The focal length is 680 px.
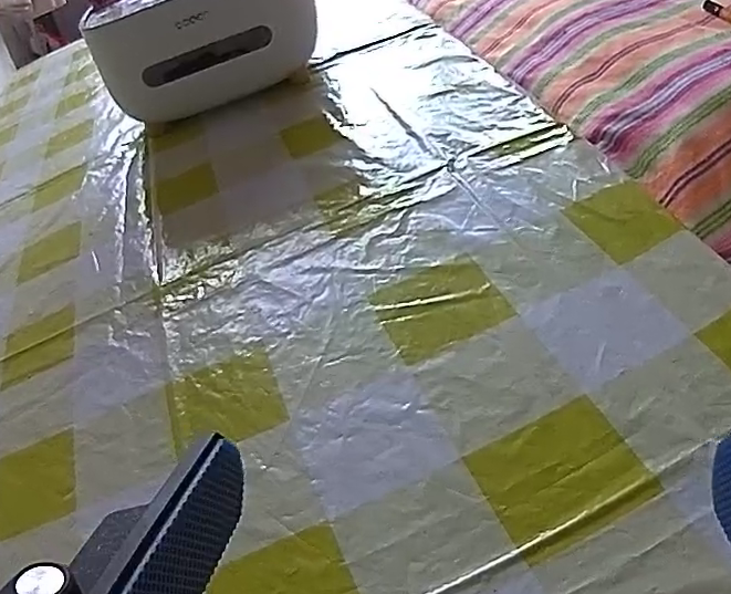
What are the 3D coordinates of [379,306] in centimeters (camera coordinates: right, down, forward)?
(0.7, 0.5, 33.7)

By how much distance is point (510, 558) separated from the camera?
0.22 metres

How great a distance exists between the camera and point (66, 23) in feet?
6.21

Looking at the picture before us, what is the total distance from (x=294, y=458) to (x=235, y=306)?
11.4 centimetres

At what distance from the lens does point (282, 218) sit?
421 mm

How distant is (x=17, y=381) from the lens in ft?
1.22

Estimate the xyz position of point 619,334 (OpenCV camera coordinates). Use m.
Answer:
(0.109, 0.017, 0.281)

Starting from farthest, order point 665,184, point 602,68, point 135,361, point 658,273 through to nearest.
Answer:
point 602,68
point 665,184
point 135,361
point 658,273

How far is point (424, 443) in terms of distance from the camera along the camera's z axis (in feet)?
0.88

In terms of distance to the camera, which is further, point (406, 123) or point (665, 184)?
point (406, 123)

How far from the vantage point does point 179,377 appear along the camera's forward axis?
1.105ft

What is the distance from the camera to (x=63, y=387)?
356 mm

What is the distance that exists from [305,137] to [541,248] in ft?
0.74

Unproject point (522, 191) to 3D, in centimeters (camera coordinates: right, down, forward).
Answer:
(8.8, -5.9, 37.4)

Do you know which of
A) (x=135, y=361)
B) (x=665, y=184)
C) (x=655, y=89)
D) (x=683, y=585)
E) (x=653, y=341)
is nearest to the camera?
(x=683, y=585)

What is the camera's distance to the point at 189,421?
1.027 feet

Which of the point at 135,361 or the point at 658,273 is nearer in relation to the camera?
the point at 658,273

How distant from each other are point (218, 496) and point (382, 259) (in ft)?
0.85

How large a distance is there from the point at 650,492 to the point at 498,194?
20.6 centimetres

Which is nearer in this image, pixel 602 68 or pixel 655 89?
pixel 655 89

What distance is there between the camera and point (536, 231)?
1.138 feet

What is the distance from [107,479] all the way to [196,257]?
0.525ft

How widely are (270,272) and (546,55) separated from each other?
310 millimetres
